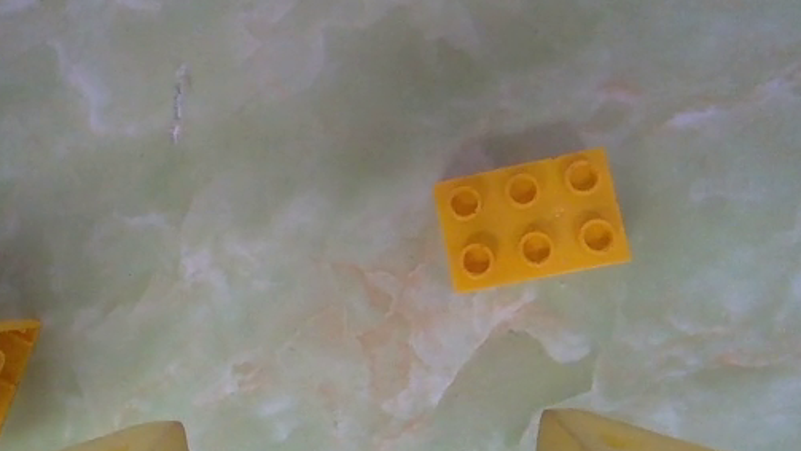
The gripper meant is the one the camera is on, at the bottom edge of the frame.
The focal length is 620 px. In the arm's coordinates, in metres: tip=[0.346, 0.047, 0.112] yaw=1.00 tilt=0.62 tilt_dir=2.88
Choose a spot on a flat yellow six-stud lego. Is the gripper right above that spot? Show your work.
Flat yellow six-stud lego: pixel (534, 219)
Where the gripper would land: (431, 368)
Gap right in the image ≈ 0.032 m
Gap up in the image ≈ 0.042 m
Image right, in the arm's axes = (cos(yaw), sin(yaw)) = (cos(1.00), sin(1.00)) = (0.540, 0.841)
Image up, in the arm's axes = (-sin(yaw), cos(yaw)) = (-0.841, 0.540)
Move = gap right × image right + gap up × image up = 0.032 × (0.540, 0.841) + 0.042 × (-0.841, 0.540) = (-0.018, 0.050) m
Goal = tip + move = (0.346, 0.047) + (-0.018, 0.050) = (0.328, 0.097) m
Distance to move = √((-0.018)² + 0.050²) = 0.053 m
Lined up (within 0.02 m)? 0.053 ≥ 0.02, so no
